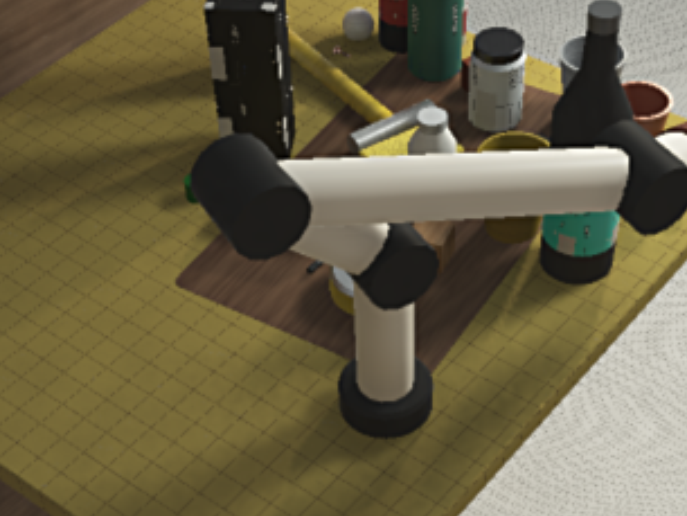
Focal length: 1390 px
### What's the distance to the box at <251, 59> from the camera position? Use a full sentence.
The range from the camera to the box at <251, 59> is 1.48m.

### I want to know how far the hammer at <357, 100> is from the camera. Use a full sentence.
The distance between the lens and the hammer at <357, 100> is 1.62m.

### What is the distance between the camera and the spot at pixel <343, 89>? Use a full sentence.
The camera sees the spot at pixel <343, 89> at a depth of 1.64m.

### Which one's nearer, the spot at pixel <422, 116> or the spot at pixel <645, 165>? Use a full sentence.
Of the spot at pixel <422, 116> and the spot at pixel <645, 165>, the camera is closer to the spot at pixel <645, 165>.

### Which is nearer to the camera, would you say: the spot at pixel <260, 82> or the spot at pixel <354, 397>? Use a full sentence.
Of the spot at pixel <260, 82> and the spot at pixel <354, 397>, the shallower in depth is the spot at pixel <354, 397>.

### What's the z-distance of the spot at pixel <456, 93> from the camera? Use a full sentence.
The estimated depth of the spot at pixel <456, 93> from the camera is 1.66m.

